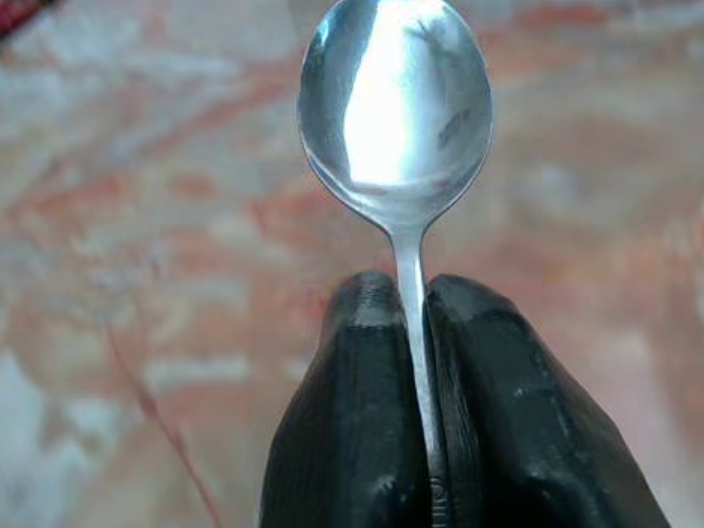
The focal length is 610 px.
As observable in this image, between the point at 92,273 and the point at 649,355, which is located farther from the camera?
the point at 92,273

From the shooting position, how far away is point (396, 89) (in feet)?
0.403

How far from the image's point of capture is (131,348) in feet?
0.723

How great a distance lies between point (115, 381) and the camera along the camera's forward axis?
209mm

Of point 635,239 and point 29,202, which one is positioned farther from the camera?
point 29,202

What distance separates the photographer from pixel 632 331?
19.0 centimetres

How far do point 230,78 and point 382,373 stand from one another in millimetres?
368

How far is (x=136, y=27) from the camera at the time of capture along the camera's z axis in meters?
0.528

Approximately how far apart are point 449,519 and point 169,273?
20.1 cm

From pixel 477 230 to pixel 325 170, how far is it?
5.00 inches

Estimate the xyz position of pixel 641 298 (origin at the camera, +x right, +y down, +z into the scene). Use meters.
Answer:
(0.095, 0.011, 0.200)

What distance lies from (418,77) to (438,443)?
0.077 meters

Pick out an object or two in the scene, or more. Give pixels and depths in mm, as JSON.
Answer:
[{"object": "silver spoon", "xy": [396, 95], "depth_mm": 123}]

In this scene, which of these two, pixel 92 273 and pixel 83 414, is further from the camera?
pixel 92 273

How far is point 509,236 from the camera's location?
0.762 feet

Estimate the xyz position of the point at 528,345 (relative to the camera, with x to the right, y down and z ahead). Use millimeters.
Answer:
(21, 10, 73)

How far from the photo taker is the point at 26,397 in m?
0.210

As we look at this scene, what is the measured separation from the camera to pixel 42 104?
1.399 feet
